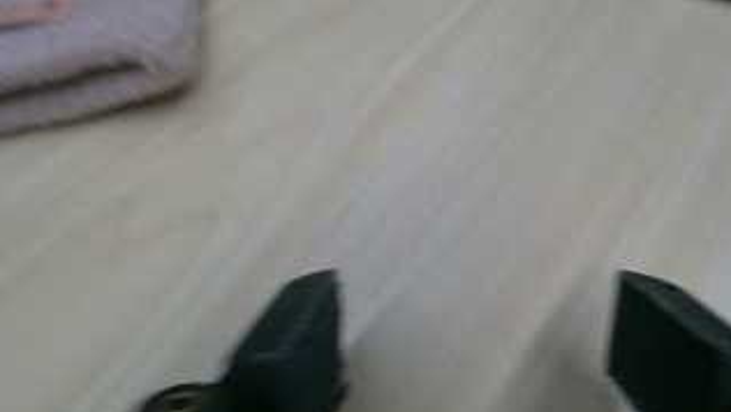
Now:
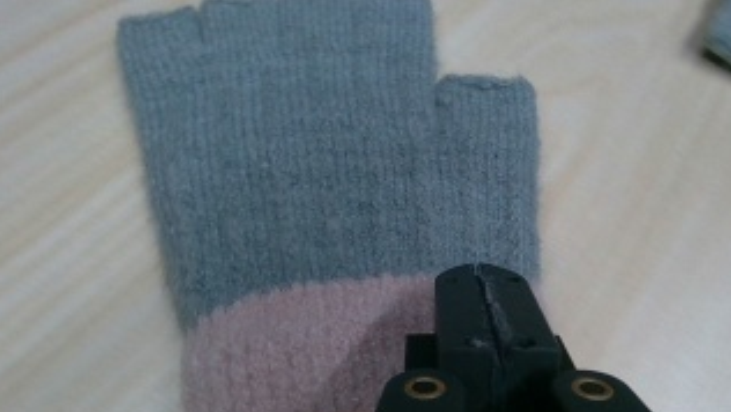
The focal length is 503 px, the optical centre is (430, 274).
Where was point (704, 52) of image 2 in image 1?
out of view
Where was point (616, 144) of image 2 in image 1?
out of view
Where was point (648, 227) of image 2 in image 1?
[553, 42]
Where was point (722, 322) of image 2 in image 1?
[623, 107]
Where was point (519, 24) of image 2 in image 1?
out of view
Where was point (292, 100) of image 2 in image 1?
out of view
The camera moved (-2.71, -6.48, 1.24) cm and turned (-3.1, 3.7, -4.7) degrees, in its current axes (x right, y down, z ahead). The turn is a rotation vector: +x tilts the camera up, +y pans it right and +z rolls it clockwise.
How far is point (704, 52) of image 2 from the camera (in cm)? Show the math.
Same point in image 1: out of view, so can't triangulate
Depth by eye ~ 17.2 cm
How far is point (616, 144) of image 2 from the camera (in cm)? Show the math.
Same point in image 1: out of view, so can't triangulate
Depth by eye ~ 15.2 cm
